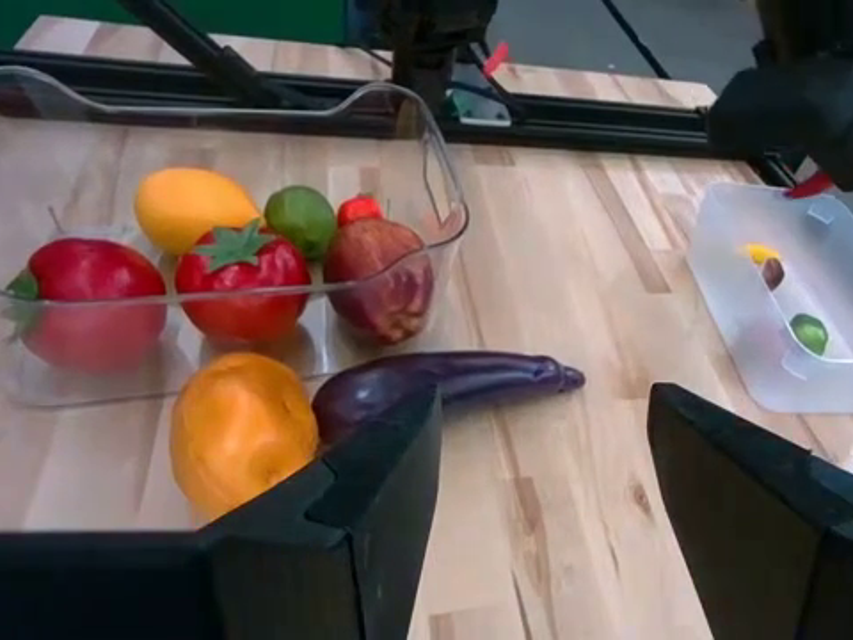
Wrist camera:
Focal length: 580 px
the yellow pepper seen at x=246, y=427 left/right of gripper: left
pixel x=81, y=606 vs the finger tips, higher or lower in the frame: lower
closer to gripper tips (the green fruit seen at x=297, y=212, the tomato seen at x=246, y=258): the tomato
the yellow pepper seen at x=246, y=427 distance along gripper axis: 12 cm
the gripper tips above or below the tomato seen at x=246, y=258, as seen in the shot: below
